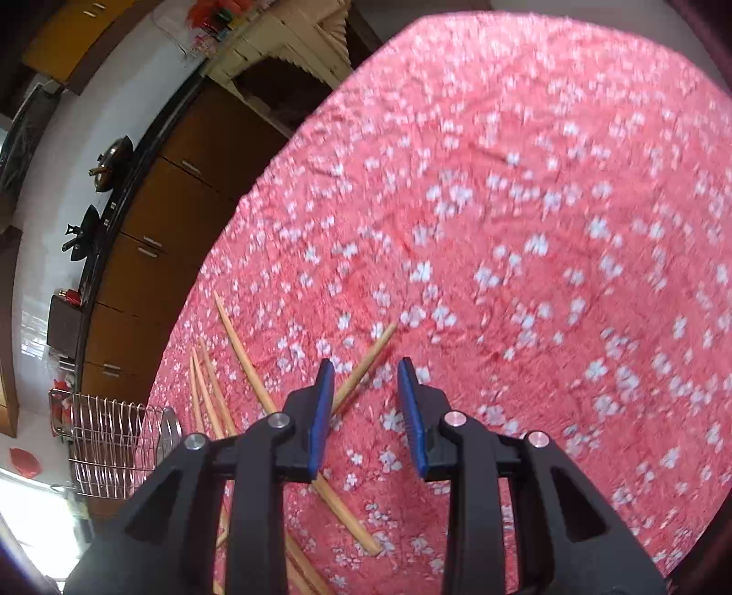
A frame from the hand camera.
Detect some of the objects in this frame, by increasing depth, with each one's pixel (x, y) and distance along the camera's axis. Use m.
1. wooden chopstick: [346, 389], 0.148 m
2. wooden chopstick: [232, 430], 0.190 m
3. wooden chopstick: [219, 434], 0.196 m
4. brown wooden cabinet: [220, 141], 0.993 m
5. brown wooden cabinet: [173, 212], 1.008 m
6. brown wooden cabinet: [140, 280], 1.025 m

